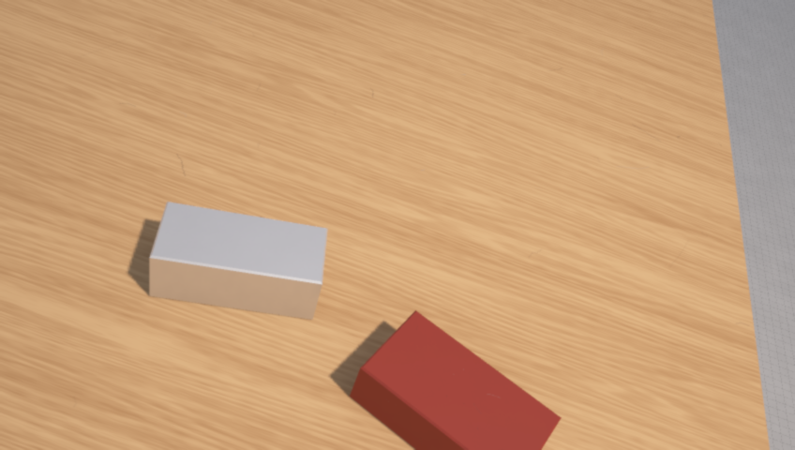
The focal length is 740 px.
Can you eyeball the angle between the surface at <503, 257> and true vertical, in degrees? ~90°
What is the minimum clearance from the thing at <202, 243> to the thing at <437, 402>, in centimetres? ~3.7 cm
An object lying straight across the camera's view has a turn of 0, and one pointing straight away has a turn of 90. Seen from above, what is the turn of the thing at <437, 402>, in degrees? ~36°
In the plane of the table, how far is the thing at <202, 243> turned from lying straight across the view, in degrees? ~0°
